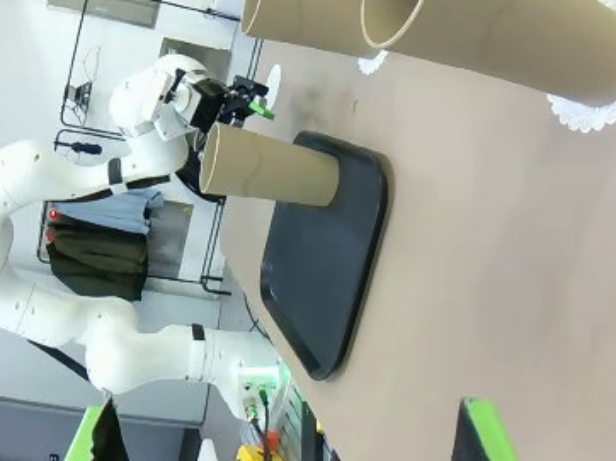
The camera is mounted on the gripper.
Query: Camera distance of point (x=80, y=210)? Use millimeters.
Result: The range from the camera to point (x=80, y=210) is 4122 millimeters.
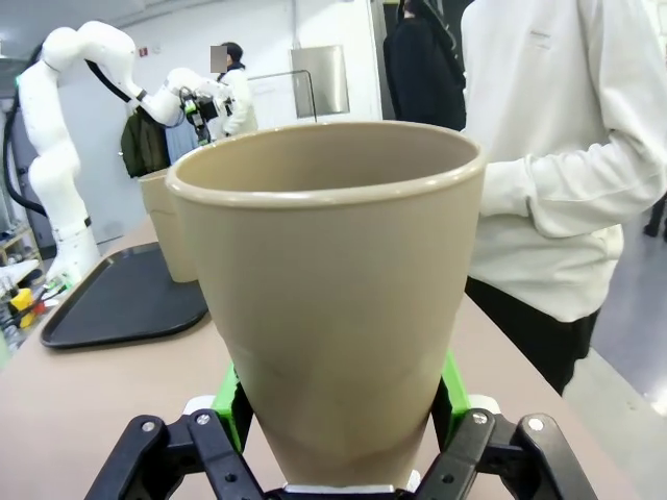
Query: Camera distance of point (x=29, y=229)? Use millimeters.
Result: The range from the camera to point (x=29, y=229) is 2814 millimeters.
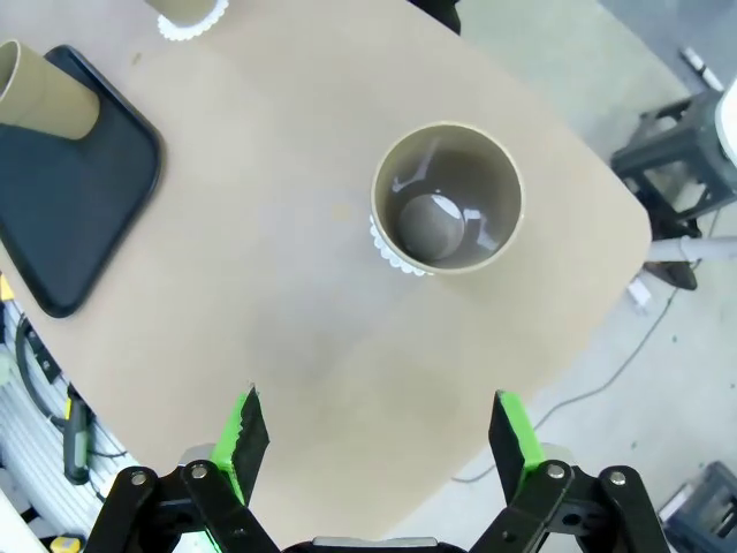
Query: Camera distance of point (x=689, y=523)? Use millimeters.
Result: The range from the camera to point (x=689, y=523) is 1135 millimeters.
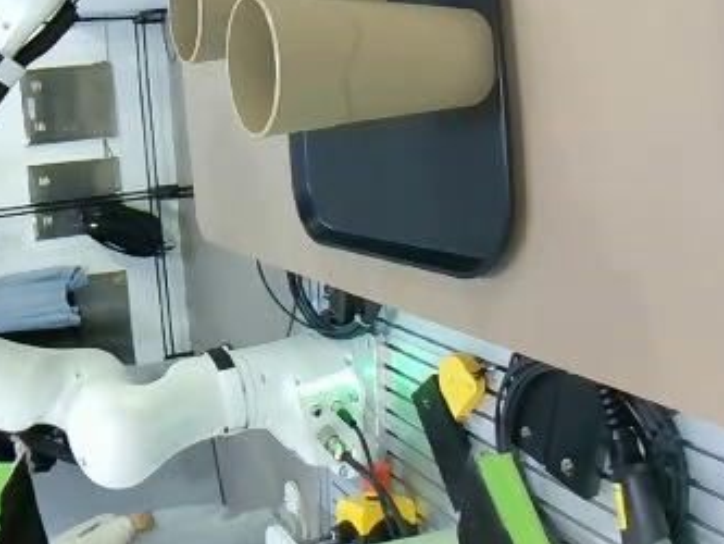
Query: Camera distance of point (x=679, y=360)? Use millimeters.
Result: The range from the camera to point (x=679, y=360) is 400 millimeters.
